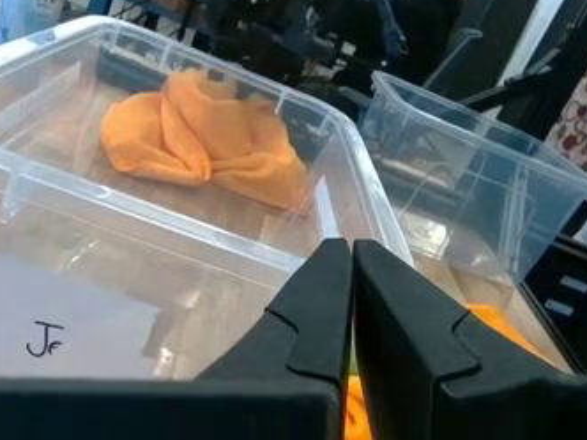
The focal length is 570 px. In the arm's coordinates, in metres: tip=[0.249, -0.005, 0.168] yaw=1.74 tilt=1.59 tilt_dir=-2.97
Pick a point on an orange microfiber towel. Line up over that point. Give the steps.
Orange microfiber towel: at (190, 136)
Spot straight below the gripper: below the image
Offset right in the image: about -0.061 m
Offset up in the image: about 0.277 m
Image right, in the arm's axes = (cos(yaw), sin(yaw)) = (cos(1.74), sin(1.74)) = (-0.168, 0.986)
Image up, in the arm's axes = (-sin(yaw), cos(yaw)) = (-0.986, -0.168)
Move = offset right * image right + offset up * image up = -0.061 * (-0.168, 0.986) + 0.277 * (-0.986, -0.168) = (-0.263, -0.107) m
Goal = tip + move = (0.249, -0.005) + (-0.263, -0.107) = (-0.014, -0.112) m
Distance to move = sqrt((-0.263)^2 + (-0.107)^2) = 0.284 m
Lined up before moving (within 0.02 m)? 0.284 >= 0.02, so no
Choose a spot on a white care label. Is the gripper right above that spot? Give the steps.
White care label: at (53, 326)
Spot straight below the gripper: below the image
Offset right in the image: about -0.068 m
Offset up in the image: about 0.080 m
Image right, in the arm's axes = (cos(yaw), sin(yaw)) = (cos(1.74), sin(1.74)) = (-0.168, 0.986)
Image up, in the arm's axes = (-sin(yaw), cos(yaw)) = (-0.986, -0.168)
Move = offset right * image right + offset up * image up = -0.068 * (-0.168, 0.986) + 0.080 * (-0.986, -0.168) = (-0.067, -0.080) m
Goal = tip + move = (0.249, -0.005) + (-0.067, -0.080) = (0.182, -0.085) m
Distance to move = sqrt((-0.067)^2 + (-0.080)^2) = 0.104 m
Lined up (within 0.02 m)? 0.104 >= 0.02, so no
